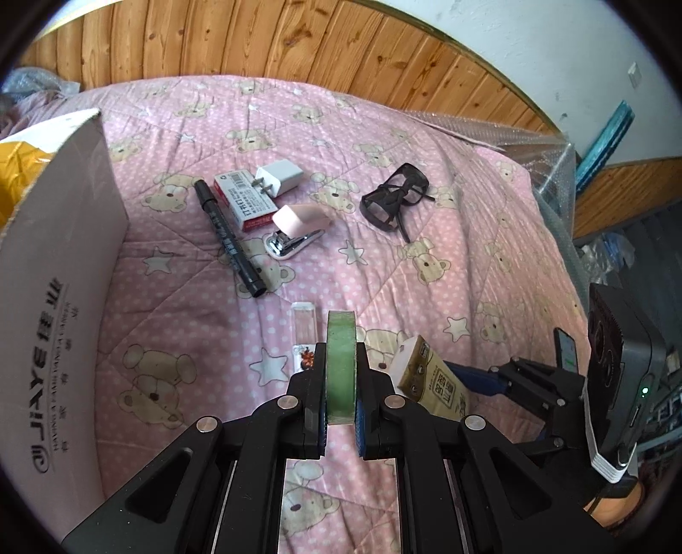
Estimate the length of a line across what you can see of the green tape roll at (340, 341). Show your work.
True size ~ 1.0 cm
Edges: (325, 367), (356, 368)
Apparent size = sqrt((356 - 325)**2 + (368 - 367)**2) = 31 px
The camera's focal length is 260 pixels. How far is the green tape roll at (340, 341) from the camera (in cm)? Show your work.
Depth = focal length * true size / apparent size = 260 * 1.0 / 31 = 8.4 cm
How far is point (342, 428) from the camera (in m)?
0.167
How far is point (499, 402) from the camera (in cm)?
22.2
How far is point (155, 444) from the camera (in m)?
0.117
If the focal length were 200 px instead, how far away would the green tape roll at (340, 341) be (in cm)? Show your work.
Depth = focal length * true size / apparent size = 200 * 1.0 / 31 = 6.5 cm
